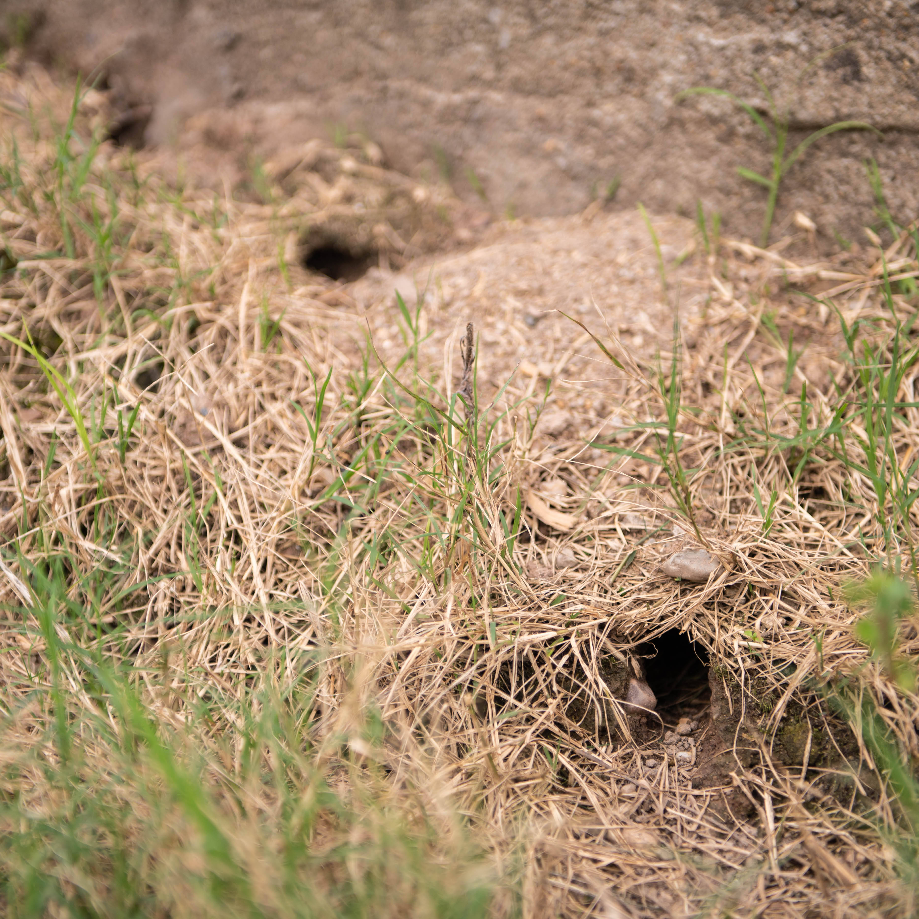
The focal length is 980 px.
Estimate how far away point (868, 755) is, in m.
0.470
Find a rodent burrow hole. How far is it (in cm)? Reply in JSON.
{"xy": [676, 674], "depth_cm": 56.2}
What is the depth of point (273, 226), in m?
0.749
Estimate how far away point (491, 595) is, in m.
0.542
